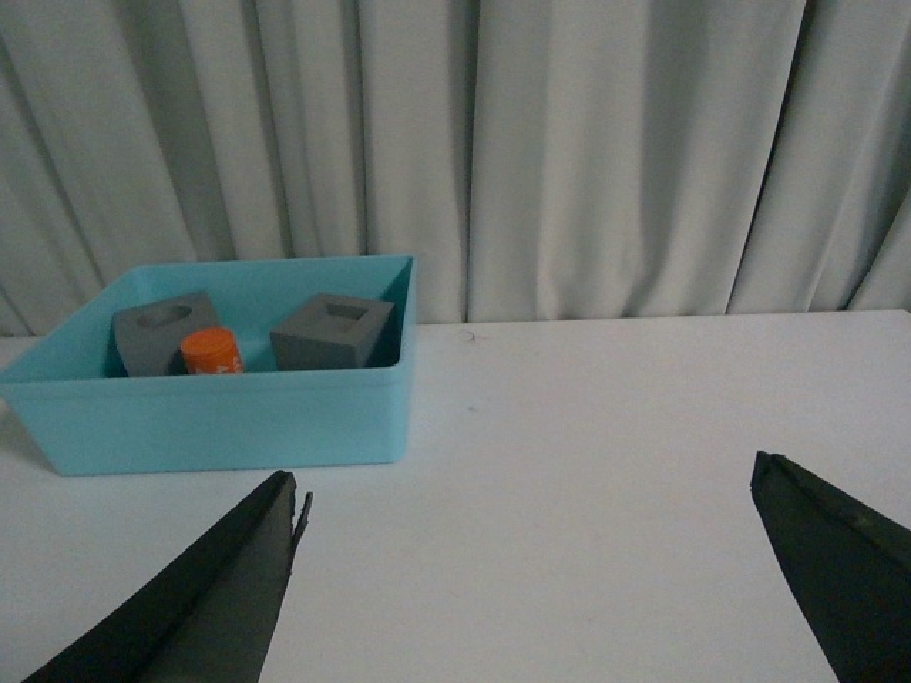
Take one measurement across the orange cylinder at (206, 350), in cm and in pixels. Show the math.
True span ≈ 4.8 cm
Edges: (180, 350), (238, 350)
Span in the image = 238 - 180 = 58 px
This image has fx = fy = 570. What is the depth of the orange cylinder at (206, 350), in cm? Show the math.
Depth = focal length × true span / span in the image = 570 × 4.8 / 58 = 47.2 cm
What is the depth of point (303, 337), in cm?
51.6
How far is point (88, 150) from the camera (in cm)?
56.7
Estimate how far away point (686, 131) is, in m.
0.577
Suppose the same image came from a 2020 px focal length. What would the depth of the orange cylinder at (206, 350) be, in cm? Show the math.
Depth = focal length × true span / span in the image = 2020 × 4.8 / 58 = 167.2 cm
